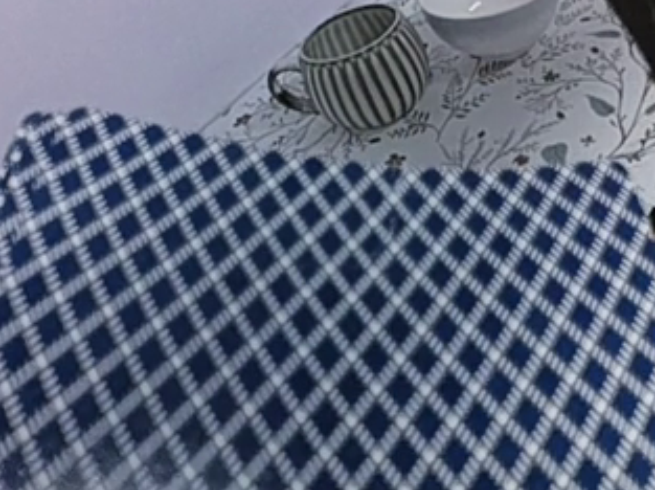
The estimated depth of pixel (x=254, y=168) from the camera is 2.8 inches.
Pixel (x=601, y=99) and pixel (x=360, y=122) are 7.4 inches apart.
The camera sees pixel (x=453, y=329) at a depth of 2.4 inches.
